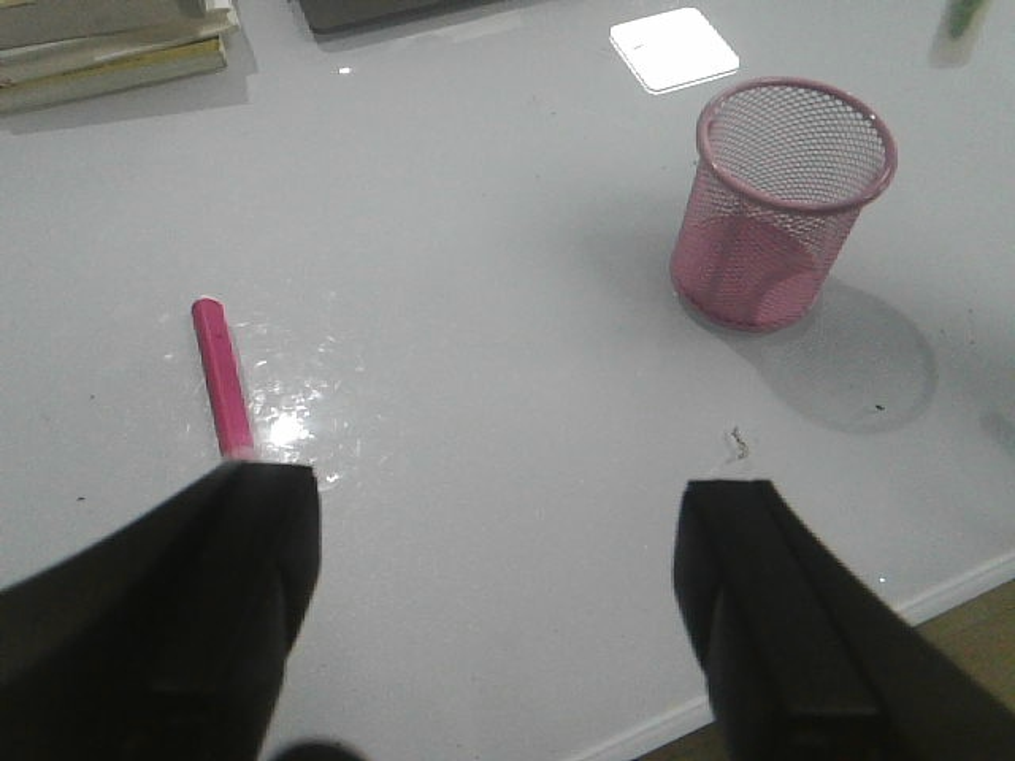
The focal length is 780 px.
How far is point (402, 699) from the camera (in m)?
0.319
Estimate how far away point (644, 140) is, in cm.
49.9
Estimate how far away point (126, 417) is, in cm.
39.0
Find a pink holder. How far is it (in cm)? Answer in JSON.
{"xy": [795, 154], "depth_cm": 39.9}
